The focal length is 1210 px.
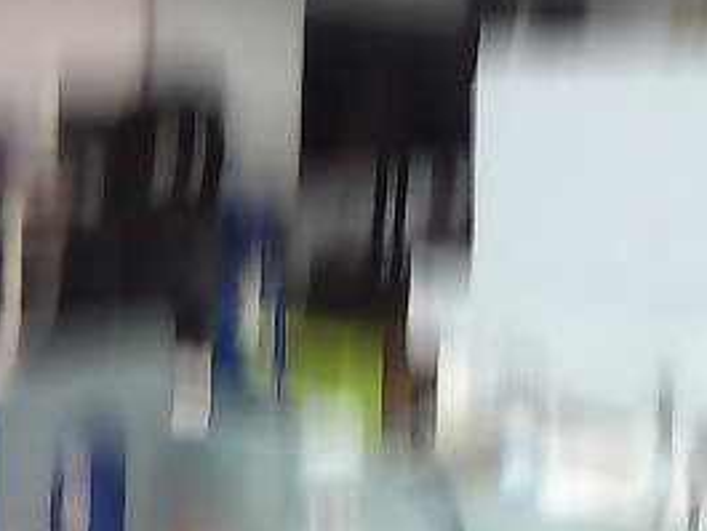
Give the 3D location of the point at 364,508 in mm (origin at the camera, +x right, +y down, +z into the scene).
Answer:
(7, 150, 753)

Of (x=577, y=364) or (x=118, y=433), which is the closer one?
(x=118, y=433)

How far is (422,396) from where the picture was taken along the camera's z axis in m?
1.15

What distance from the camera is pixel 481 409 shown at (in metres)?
1.05

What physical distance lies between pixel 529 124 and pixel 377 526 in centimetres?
33.1

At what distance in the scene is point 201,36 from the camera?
14.709 ft

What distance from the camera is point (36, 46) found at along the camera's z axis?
4129mm

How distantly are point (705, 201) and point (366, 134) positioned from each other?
11.129 feet

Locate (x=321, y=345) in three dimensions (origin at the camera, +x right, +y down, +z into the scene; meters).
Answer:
(-0.028, 0.072, 1.100)

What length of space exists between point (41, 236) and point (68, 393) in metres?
2.86

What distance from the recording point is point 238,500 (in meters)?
0.90

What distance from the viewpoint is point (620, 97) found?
873mm

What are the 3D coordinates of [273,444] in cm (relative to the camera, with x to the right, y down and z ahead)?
(-5.6, 12.7, 87.2)

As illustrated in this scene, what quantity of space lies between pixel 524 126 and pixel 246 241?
25.9 centimetres

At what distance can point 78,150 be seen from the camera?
3.90m

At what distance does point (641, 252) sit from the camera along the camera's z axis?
2.911 feet

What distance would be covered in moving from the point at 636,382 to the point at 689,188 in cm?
15.8

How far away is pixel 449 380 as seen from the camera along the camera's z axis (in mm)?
1101

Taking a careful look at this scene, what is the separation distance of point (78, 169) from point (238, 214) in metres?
2.98
